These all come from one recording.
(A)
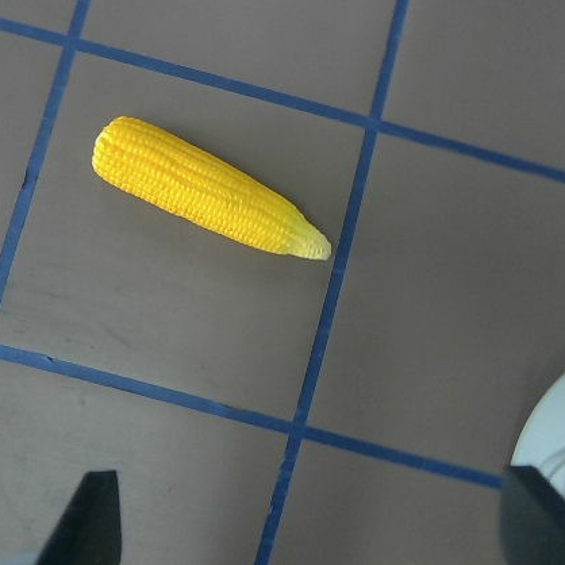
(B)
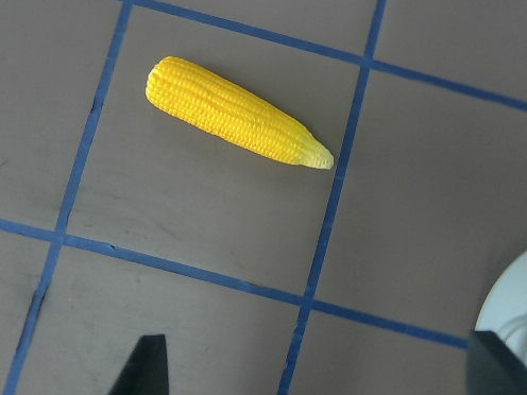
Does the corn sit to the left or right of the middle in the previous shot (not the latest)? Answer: left
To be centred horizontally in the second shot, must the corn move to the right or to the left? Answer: right
